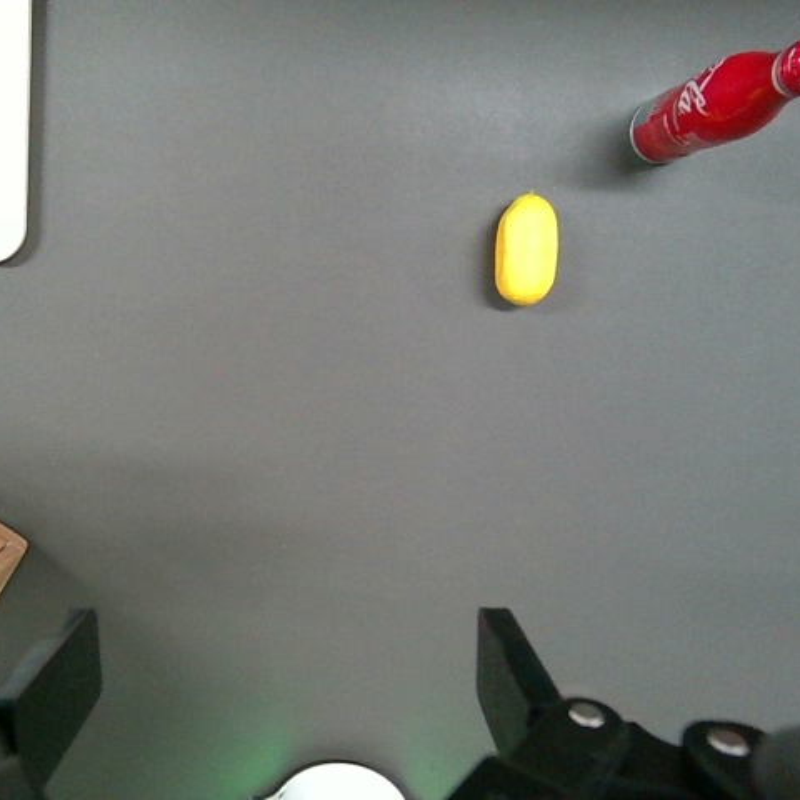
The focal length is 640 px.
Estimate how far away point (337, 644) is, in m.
0.616
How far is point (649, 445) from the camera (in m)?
0.573
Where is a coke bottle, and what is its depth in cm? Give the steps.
Location: (730, 100)
Edges: (720, 60), (759, 129)
Apparent span = √((759 - 720)² + (129 - 60)²) = 79 px
Physical span ≈ 5.1 cm
Depth = focal length · physical span / apparent span = 640 · 5.1 / 79 = 41.3 cm
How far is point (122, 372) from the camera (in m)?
0.571
